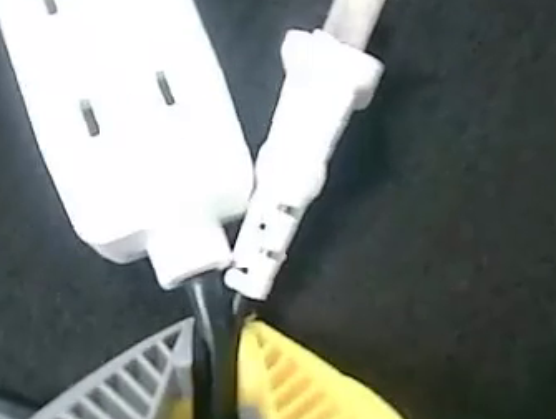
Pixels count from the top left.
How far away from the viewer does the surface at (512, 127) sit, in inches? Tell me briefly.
Close to 5.1 inches.
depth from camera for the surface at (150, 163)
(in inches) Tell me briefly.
Roughly 4.6 inches from the viewpoint.
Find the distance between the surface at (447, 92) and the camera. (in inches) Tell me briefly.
Somewhere near 5.2 inches.
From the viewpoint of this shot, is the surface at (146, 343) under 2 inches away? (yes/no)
no
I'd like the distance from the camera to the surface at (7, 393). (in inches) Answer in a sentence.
The camera is 5.0 inches from the surface at (7, 393).
